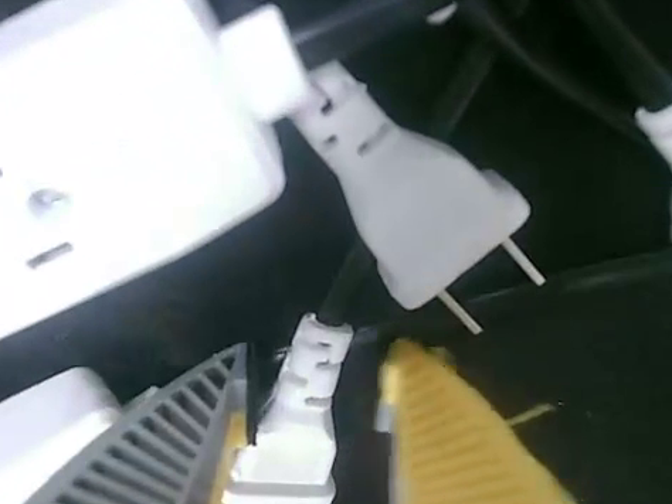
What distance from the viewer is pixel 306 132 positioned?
8.9 cm

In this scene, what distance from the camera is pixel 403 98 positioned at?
0.321 feet

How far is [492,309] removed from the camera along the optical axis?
124mm

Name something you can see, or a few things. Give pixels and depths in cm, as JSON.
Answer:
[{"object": "white outlet socket", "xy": [61, 147], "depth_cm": 7.3}, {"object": "bigger white plug", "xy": [424, 217], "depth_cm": 9.5}, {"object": "small white two-prong plug", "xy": [294, 429], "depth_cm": 12.1}]

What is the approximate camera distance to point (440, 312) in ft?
0.404

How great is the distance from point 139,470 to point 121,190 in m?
0.041

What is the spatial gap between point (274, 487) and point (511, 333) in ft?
0.184

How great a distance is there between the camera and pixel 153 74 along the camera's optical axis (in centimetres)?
7.0

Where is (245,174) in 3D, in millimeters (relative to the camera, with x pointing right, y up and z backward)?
(-11, 10, -79)

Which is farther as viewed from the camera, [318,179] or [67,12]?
[318,179]

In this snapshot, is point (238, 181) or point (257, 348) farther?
point (257, 348)

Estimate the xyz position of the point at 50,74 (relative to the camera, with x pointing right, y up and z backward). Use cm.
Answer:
(-3.0, 1.9, -6.8)

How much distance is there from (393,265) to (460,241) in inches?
0.42

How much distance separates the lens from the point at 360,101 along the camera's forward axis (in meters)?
0.087

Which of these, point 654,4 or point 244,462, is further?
point 244,462

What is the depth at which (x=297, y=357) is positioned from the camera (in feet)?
0.374

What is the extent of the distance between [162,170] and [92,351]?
5.1 cm

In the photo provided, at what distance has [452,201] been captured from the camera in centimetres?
9.4
